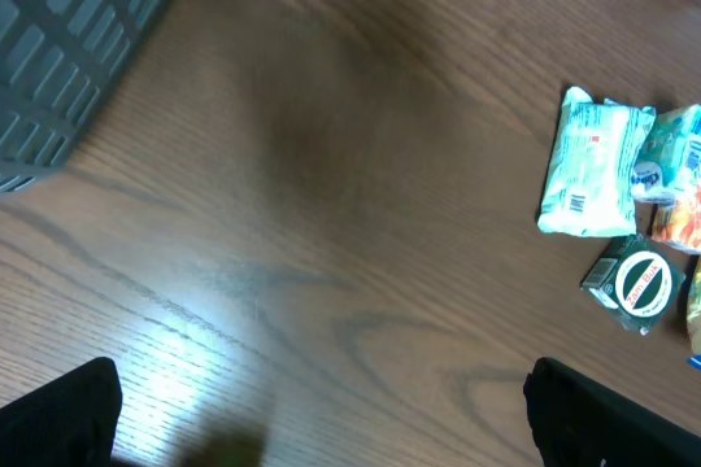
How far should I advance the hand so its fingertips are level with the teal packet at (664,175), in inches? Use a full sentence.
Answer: Projected onto the approach axis, the distance from the fingertips to the teal packet at (664,175) comes to 9.9in.
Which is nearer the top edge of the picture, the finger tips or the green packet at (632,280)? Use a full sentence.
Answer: The green packet at (632,280) is nearer the top of the picture than the finger tips.
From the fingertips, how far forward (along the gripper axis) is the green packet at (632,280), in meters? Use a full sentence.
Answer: The green packet at (632,280) lies ahead of the gripper tips, along the gripper axis, by 0.232m.
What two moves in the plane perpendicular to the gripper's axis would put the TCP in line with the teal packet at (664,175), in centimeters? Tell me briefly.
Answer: Go 27.6cm to the right and 3.3cm down.
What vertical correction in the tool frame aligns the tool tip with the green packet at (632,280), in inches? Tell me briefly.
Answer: Move 4.7in down.
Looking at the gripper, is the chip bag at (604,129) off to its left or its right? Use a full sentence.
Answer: With respect to the fingers, the chip bag at (604,129) is located on the right.
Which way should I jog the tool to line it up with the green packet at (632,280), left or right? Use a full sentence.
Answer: From the hand's current position, the green packet at (632,280) is to the right.
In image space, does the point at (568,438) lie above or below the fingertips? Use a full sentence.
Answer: In the 2D image, the point at (568,438) is below the fingertips.
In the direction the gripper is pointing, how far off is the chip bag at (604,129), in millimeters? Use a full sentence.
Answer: For the fingertips to be even with the chip bag at (604,129), the arm must advance 271mm.
